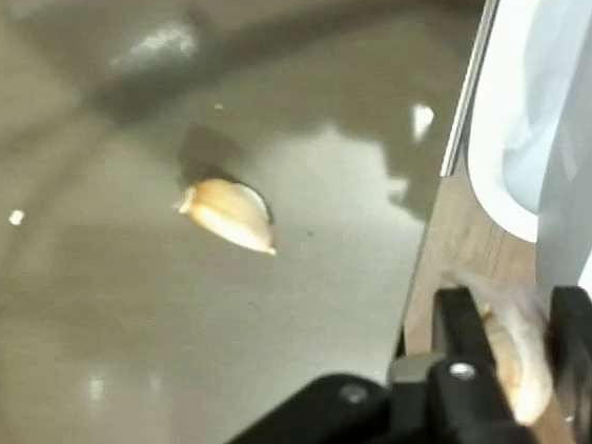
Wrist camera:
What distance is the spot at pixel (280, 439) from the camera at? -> 4.2 inches.
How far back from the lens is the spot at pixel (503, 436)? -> 3.9 inches.
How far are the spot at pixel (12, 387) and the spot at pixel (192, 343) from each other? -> 2.6 inches.
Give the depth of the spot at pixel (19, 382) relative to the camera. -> 10.8 inches.
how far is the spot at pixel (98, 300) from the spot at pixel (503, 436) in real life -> 7.3 inches.
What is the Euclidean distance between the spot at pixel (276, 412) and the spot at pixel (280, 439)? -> 0.3 inches.
